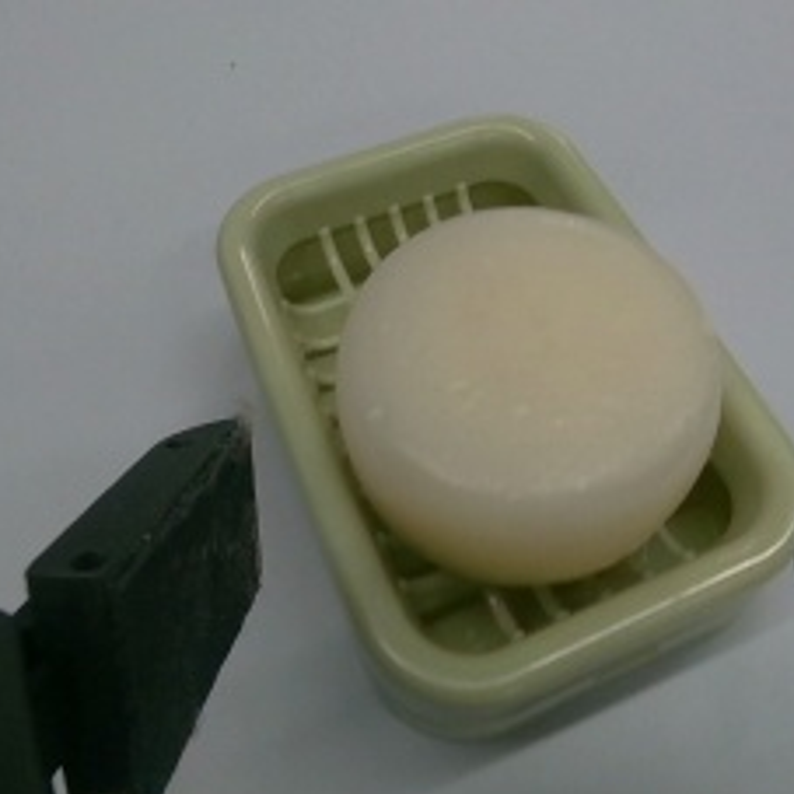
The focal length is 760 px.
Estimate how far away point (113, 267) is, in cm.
19.9
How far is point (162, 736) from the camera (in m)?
0.073
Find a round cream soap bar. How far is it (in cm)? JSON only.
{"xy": [529, 386], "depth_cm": 12.8}
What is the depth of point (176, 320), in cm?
19.1
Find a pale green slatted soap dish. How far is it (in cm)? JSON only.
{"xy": [285, 225], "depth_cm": 17.1}
